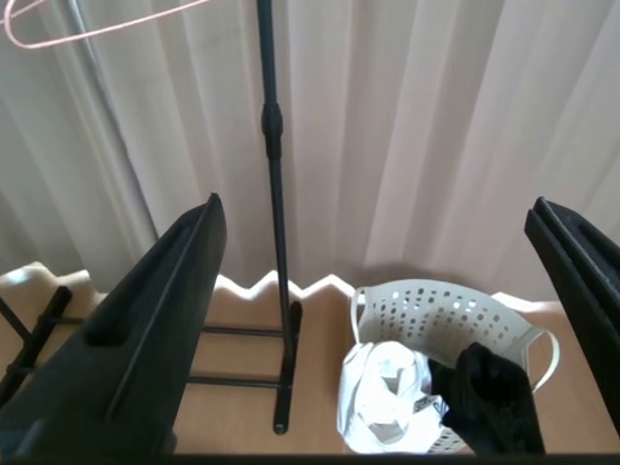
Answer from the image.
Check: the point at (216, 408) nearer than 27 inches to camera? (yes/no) no
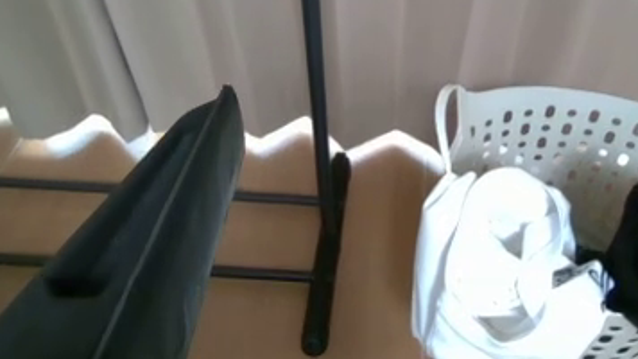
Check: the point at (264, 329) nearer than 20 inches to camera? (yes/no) no
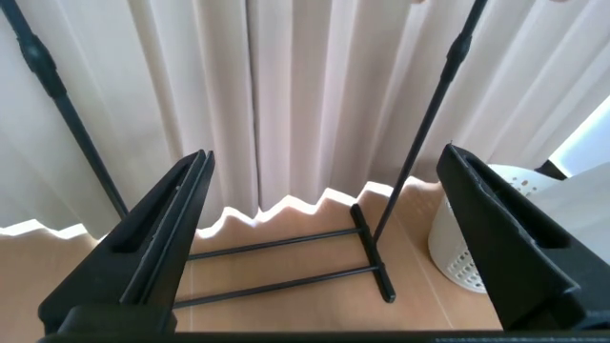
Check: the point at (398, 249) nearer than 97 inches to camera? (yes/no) yes
